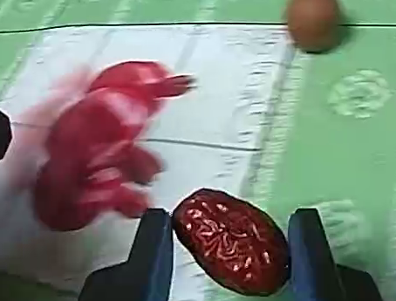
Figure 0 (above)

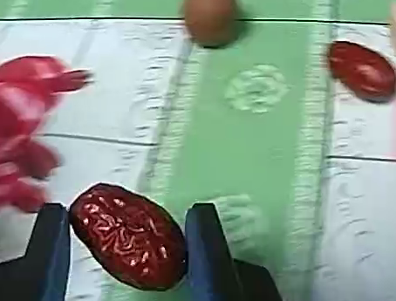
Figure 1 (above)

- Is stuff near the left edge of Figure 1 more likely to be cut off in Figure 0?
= no
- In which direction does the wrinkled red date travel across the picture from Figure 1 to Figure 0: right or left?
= right
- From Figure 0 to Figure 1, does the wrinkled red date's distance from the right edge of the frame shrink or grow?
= grow
